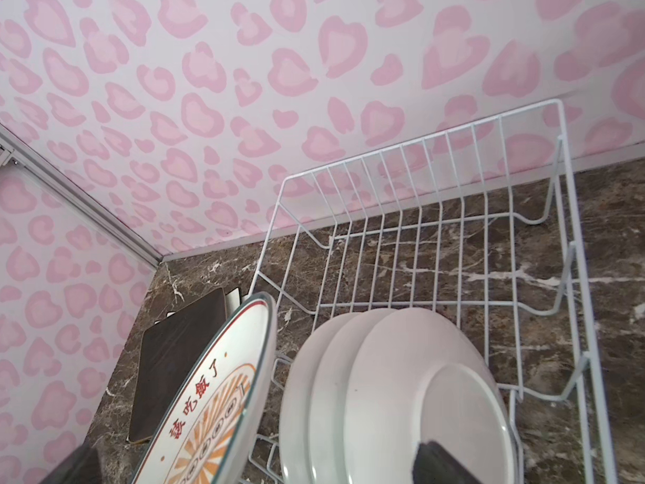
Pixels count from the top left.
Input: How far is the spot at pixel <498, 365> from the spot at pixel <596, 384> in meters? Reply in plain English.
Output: It comes to 0.139 meters.
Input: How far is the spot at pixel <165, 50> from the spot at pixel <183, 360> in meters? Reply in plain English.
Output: It comes to 0.434 meters.
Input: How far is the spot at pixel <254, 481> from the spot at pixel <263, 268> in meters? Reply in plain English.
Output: It comes to 0.321 meters.
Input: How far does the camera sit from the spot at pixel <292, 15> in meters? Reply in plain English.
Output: Maybe 0.418 meters.
